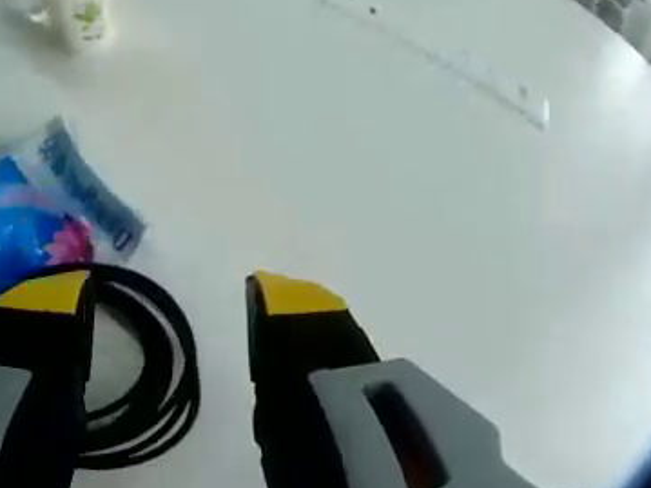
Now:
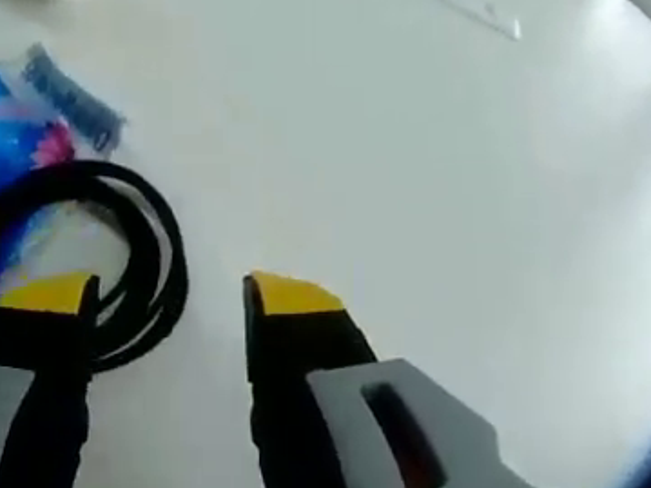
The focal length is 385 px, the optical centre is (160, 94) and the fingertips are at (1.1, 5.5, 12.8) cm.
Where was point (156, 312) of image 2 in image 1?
[168, 412]
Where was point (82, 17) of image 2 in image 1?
[105, 73]
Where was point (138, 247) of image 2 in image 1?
[152, 358]
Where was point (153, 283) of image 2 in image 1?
[165, 387]
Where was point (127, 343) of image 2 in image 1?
[133, 440]
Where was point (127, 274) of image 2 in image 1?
[139, 383]
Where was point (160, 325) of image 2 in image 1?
[172, 432]
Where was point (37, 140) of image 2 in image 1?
[53, 230]
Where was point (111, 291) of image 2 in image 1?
[118, 399]
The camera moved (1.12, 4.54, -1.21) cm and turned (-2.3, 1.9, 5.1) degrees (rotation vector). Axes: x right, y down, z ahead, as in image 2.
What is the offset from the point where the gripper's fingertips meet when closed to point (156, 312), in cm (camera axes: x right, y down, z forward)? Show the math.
Match in image 1: (168, 412)
Lens distortion: too large to triangulate
Depth ~ 14.8 cm
Right of the camera ~ -0.2 cm
Down from the camera ~ 9.5 cm
Offset = (right, down, depth) - fingertips = (-0.2, 9.5, 14.8) - (1.1, 5.5, 12.8) = (-1.3, 4.0, 2.0) cm
Would closing now pinch that exact spot? no
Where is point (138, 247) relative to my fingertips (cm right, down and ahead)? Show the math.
Match in image 1: (152, 358)
Lens distortion: too large to triangulate
Depth ~ 16.3 cm
Right of the camera ~ -1.0 cm
Down from the camera ~ 6.9 cm
Offset = (right, down, depth) - fingertips = (-1.0, 6.9, 16.3) - (1.1, 5.5, 12.8) = (-2.1, 1.4, 3.5) cm
Would closing now pinch that exact spot? no
